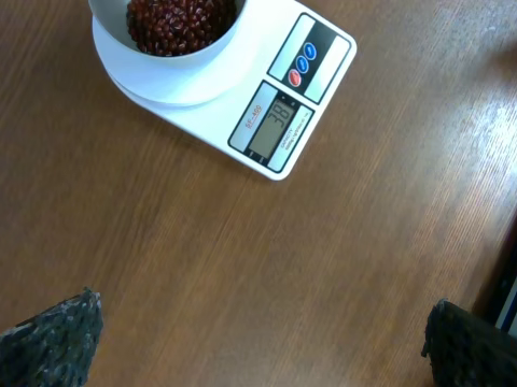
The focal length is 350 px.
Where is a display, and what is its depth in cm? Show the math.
Location: (280, 114)
Edges: (258, 153), (286, 104)
Size in the image = √((286 − 258)² + (153 − 104)²) = 56 px
Physical size ≈ 5.1 cm
Depth = focal length × physical size ÷ size in the image = 350 × 5.1 ÷ 56 = 31.9 cm
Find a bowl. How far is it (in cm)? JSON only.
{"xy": [116, 22], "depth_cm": 27.8}
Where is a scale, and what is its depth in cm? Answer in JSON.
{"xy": [246, 100], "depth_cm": 31.4}
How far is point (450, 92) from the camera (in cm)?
34.2
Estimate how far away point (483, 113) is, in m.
0.34
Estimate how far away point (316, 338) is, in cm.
32.7
